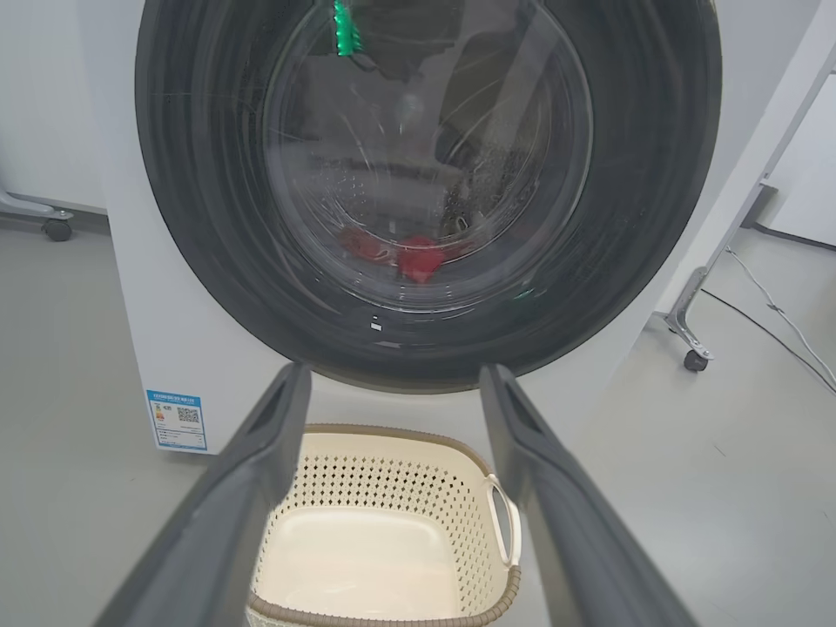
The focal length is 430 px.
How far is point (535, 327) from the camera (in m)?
0.436
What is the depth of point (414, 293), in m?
0.469
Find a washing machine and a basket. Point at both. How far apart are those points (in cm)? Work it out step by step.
Washing machine: pixel (404, 171), depth ≈ 43.5 cm
Basket: pixel (385, 554), depth ≈ 54.8 cm
Difference across the image ≈ 45.1 cm
Depth difference = 54.8 - 43.5 = 11.3 cm
Straight-line distance = √(difference across the image² + depth difference²) = √(45.1² + 11.3²) = 46.5 cm
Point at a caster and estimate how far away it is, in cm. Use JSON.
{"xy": [694, 362], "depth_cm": 110.3}
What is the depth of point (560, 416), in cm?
56.7
